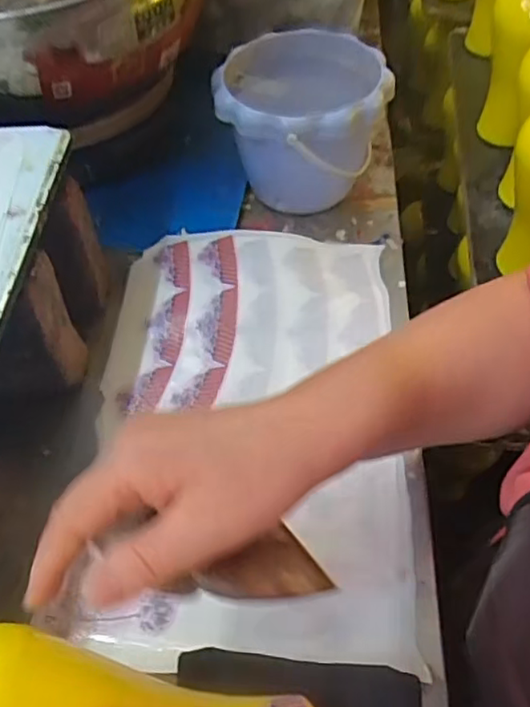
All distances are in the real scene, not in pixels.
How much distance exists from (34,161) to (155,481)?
0.333m

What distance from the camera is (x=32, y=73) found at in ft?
1.695

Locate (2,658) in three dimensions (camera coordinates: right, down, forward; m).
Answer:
(-0.106, 0.122, 0.237)

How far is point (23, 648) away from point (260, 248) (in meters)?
0.437

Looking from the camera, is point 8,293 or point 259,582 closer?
point 259,582

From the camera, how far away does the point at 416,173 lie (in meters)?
1.188

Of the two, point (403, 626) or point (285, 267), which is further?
point (285, 267)

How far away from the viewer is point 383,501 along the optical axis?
1.422ft

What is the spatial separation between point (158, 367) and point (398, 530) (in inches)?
9.45

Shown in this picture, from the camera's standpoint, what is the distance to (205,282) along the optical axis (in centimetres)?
58.0

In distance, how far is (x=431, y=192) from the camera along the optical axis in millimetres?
1179

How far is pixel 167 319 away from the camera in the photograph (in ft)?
1.846

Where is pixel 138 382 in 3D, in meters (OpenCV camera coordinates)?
(-0.106, 0.026, 0.519)

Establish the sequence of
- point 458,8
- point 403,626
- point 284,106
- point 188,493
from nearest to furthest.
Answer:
point 188,493 → point 403,626 → point 284,106 → point 458,8

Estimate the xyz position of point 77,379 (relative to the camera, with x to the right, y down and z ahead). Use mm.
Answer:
(-151, 23, 501)

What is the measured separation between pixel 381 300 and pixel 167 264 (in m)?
0.205

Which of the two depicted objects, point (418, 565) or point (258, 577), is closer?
point (258, 577)

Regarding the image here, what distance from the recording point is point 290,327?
54.4 cm

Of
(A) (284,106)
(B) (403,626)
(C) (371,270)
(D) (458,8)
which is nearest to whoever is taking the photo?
(B) (403,626)

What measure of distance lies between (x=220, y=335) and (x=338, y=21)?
51.4 centimetres

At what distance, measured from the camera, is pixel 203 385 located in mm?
515

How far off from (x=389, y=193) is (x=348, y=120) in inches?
5.30

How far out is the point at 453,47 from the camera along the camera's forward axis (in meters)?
1.086
